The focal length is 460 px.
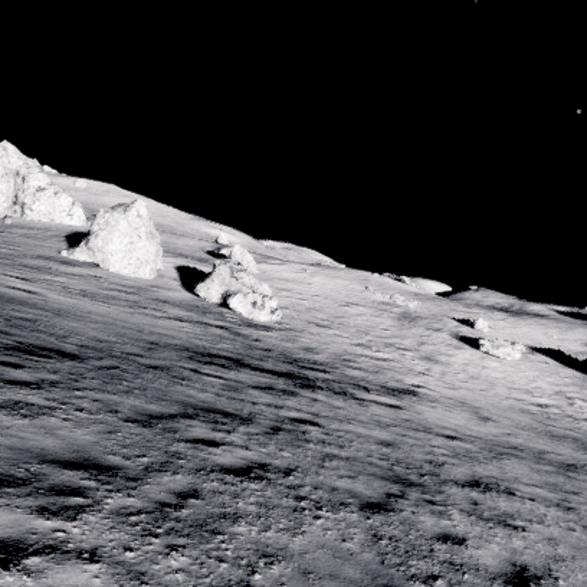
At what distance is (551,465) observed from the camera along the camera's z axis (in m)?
14.0

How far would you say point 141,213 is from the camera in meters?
29.3

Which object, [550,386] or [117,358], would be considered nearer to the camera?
[117,358]

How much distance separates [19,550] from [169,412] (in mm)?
4893

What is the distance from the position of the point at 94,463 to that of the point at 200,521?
1.64 metres

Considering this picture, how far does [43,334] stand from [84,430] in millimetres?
6261

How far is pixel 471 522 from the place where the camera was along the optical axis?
23.9 feet

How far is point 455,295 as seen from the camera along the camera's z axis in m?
77.5

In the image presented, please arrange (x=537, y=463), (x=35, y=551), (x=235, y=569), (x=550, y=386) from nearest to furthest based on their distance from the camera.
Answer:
(x=35, y=551) → (x=235, y=569) → (x=537, y=463) → (x=550, y=386)

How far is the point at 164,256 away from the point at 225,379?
92.3 feet

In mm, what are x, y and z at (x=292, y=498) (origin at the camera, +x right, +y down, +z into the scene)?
(-11, 2960, 6257)

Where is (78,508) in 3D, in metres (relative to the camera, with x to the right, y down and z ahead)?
(-2.20, 2.20, 4.43)

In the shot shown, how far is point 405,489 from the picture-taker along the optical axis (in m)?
7.97

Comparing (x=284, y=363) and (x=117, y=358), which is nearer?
(x=117, y=358)

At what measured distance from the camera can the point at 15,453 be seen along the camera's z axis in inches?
204

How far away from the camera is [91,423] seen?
22.4ft

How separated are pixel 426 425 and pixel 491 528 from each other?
24.5 feet

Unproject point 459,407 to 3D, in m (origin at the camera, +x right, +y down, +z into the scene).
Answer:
(7.72, 5.40, 20.84)

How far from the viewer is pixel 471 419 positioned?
1869 centimetres

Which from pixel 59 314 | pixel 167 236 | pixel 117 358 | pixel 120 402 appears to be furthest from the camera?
pixel 167 236

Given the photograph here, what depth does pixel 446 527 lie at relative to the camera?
22.3 ft

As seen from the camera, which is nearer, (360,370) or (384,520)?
(384,520)

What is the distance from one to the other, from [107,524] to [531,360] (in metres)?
40.7
